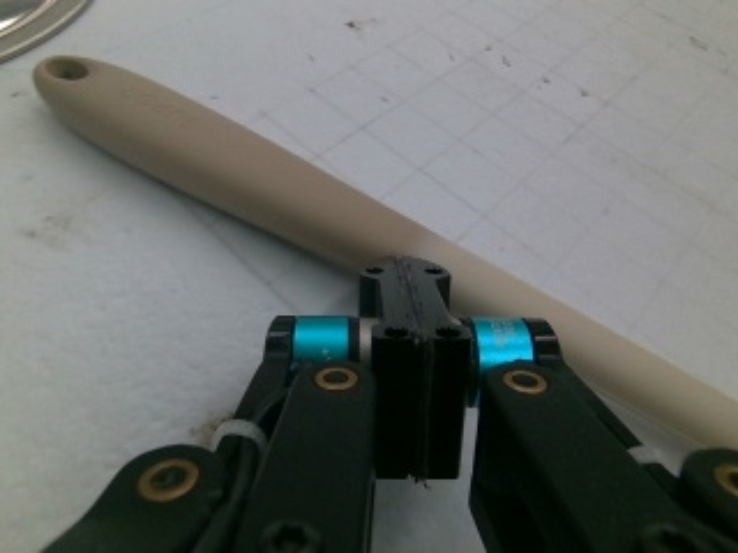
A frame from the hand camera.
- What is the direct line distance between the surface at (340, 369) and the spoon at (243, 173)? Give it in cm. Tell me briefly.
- About 7 cm.
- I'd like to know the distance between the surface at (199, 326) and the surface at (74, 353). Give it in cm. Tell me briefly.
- Just about 3 cm.
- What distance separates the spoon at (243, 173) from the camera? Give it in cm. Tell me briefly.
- Somewhere near 12 cm.
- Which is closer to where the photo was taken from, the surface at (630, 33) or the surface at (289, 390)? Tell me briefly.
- The surface at (289, 390), by the look of it.
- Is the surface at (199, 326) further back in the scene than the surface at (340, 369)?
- Yes
